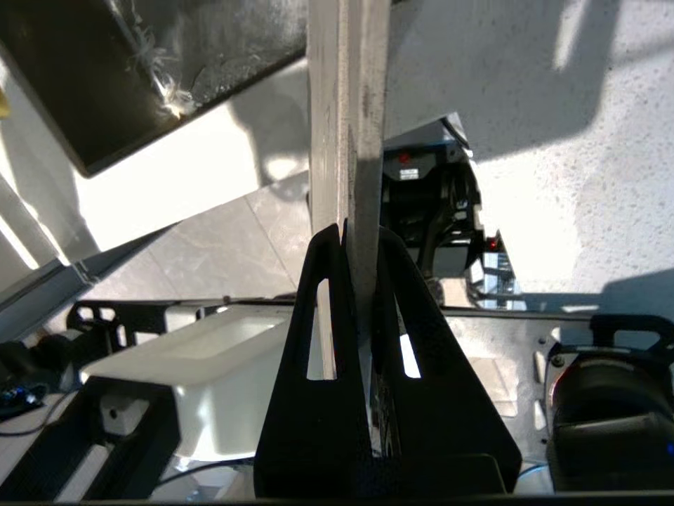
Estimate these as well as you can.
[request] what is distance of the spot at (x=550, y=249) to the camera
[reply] Around 16.1 in
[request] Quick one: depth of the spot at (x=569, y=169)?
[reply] Around 15.3 in
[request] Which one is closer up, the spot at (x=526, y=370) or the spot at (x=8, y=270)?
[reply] The spot at (x=526, y=370)
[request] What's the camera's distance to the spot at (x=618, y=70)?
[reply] Around 14.2 in
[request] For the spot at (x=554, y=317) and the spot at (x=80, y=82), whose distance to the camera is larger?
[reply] The spot at (x=80, y=82)
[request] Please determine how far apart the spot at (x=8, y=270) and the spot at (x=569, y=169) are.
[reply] Around 31.1 in
